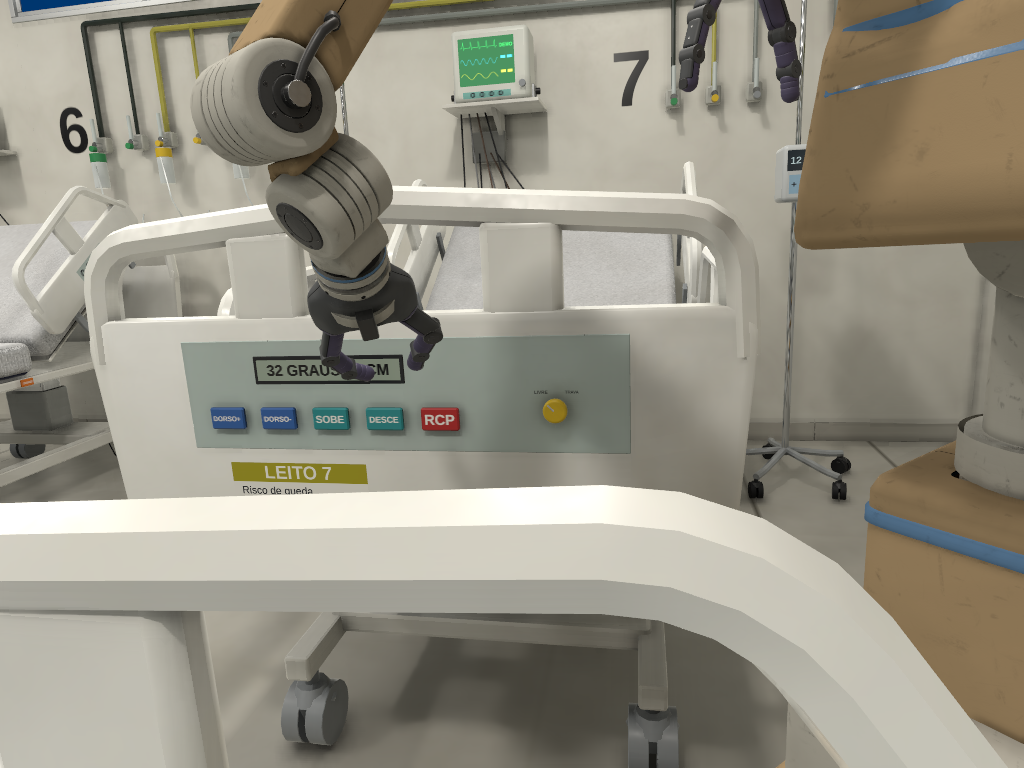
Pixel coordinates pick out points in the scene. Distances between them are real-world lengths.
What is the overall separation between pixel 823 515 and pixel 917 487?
78.32 inches

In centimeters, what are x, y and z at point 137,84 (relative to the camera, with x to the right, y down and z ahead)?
(-179.8, -143.8, 324.0)

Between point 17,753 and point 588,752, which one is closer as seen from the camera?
point 17,753

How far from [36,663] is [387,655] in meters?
1.513

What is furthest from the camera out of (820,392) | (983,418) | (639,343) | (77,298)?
(820,392)

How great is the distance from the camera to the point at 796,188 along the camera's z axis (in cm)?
222.2

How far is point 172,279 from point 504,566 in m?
3.500

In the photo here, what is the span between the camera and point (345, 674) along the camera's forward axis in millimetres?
1552

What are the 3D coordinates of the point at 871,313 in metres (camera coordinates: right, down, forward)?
(1.531, -0.300, 2.873)

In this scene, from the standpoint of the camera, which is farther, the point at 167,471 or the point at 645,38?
the point at 645,38

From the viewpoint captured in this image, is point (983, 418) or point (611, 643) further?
point (611, 643)

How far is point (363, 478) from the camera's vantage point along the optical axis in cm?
91.0

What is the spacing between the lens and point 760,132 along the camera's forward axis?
9.173ft

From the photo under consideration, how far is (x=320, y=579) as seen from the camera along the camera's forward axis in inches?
7.21

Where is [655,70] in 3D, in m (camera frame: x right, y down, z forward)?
(0.599, -1.308, 2.816)

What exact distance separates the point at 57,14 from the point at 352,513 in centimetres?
412.5

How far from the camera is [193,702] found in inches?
8.60

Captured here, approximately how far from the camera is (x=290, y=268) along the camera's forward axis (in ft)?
2.838

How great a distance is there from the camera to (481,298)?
2329 millimetres

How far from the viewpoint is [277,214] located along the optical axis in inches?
18.46

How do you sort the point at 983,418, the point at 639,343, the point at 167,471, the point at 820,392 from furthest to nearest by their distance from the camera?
the point at 820,392 → the point at 167,471 → the point at 639,343 → the point at 983,418

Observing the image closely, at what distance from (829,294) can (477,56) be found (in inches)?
69.94

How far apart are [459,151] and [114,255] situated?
2.321 meters
